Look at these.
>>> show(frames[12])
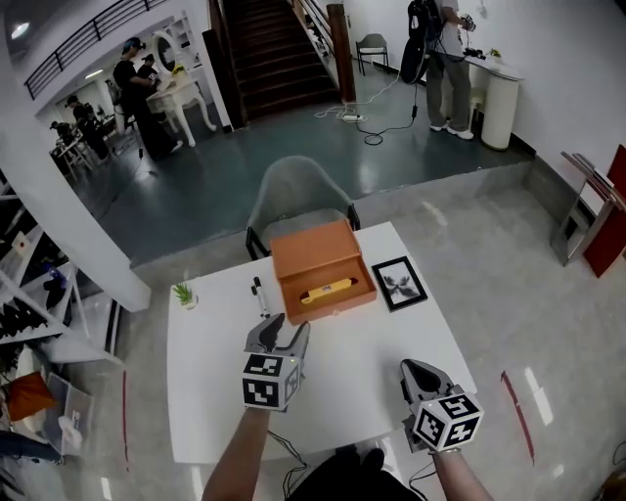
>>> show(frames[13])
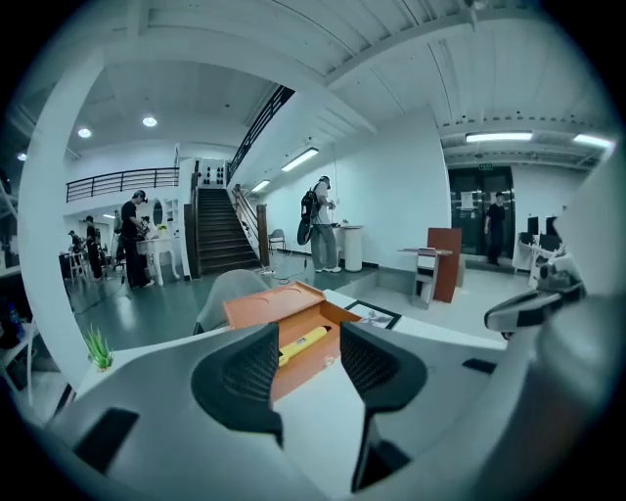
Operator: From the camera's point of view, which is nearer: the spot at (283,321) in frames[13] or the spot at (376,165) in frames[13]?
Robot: The spot at (283,321) in frames[13].
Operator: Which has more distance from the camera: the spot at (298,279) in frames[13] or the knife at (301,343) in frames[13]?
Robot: The spot at (298,279) in frames[13].
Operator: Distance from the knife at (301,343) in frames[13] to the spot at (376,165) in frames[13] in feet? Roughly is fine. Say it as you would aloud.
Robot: Nine feet.
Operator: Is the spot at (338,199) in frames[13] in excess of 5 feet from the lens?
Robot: Yes.
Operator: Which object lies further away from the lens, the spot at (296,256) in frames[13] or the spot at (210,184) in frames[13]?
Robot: The spot at (210,184) in frames[13].
